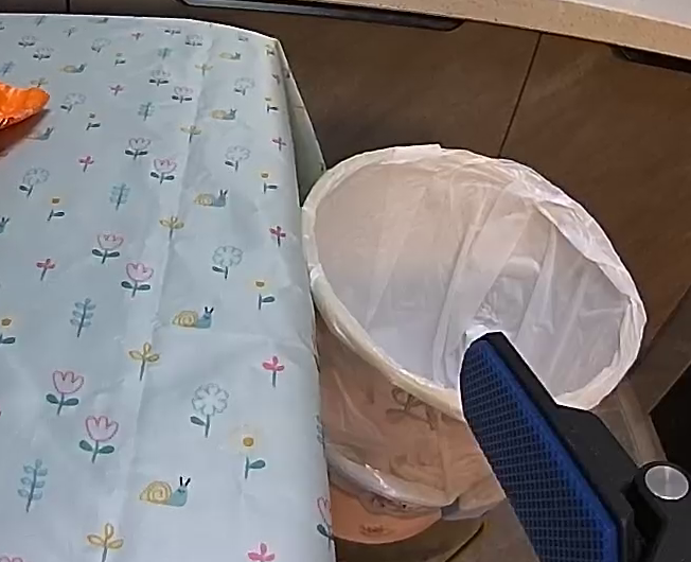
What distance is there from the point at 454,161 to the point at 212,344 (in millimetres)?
281

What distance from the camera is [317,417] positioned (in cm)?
31.5

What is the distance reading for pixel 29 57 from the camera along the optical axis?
48.1cm

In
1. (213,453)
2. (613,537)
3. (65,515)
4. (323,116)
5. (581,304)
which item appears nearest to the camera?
(613,537)

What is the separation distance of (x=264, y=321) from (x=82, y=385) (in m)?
0.099

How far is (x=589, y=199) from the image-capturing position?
880 millimetres

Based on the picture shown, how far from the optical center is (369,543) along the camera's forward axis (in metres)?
0.532

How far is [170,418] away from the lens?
291 mm

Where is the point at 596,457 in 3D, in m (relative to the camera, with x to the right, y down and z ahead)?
(0.037, 0.027, 0.090)

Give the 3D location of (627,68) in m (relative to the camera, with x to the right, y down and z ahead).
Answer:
(0.358, -0.238, 0.728)

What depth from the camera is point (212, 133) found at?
1.476ft

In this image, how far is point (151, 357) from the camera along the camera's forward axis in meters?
0.311

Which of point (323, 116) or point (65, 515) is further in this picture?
point (323, 116)

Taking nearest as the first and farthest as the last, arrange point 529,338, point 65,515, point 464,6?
point 65,515 < point 529,338 < point 464,6

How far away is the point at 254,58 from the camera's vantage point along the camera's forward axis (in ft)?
1.775

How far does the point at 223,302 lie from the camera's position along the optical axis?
34.5cm

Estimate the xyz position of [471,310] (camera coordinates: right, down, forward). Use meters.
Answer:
(0.114, 0.028, 0.589)

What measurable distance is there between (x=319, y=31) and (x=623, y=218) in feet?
1.823

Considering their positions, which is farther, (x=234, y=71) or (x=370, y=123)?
(x=370, y=123)

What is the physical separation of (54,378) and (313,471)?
12.8 cm

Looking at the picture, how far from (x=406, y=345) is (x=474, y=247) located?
115mm

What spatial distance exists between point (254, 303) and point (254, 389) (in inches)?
2.19

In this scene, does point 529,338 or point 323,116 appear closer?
point 529,338
